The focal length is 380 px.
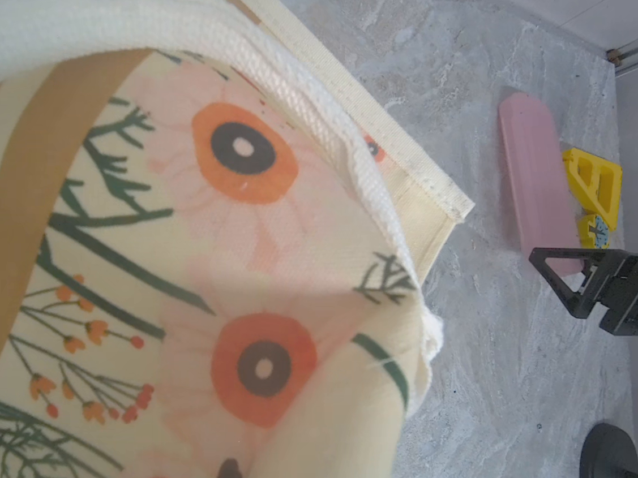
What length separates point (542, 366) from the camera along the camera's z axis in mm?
531

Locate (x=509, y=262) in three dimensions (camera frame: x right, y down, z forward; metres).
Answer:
(0.222, 0.028, 0.510)

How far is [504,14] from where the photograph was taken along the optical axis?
55.0 centimetres

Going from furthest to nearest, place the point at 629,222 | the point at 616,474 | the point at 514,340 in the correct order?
1. the point at 629,222
2. the point at 616,474
3. the point at 514,340

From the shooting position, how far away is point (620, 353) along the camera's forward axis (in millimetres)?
633

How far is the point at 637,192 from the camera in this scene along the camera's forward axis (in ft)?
2.33

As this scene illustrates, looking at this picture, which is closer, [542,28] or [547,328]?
[547,328]

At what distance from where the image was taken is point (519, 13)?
0.57 meters

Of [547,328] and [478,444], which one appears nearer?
[478,444]

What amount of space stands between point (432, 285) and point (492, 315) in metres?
0.10

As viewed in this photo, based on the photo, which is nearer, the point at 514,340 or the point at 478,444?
the point at 478,444

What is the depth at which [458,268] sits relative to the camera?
0.46 metres

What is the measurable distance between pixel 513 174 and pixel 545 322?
0.593 feet

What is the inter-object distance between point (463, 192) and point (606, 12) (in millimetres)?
352

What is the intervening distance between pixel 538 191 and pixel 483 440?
11.77 inches

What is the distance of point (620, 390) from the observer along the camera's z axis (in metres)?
0.63

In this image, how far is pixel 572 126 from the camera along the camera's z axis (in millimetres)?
615

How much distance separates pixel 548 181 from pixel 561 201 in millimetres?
36

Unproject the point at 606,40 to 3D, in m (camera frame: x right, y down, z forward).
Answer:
(0.415, -0.276, 0.667)

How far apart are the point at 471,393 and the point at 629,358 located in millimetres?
338

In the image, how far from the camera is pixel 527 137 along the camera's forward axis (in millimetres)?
551

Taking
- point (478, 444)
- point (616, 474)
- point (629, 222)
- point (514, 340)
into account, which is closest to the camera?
point (478, 444)

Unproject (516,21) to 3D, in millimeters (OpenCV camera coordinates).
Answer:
(249, -265, 565)
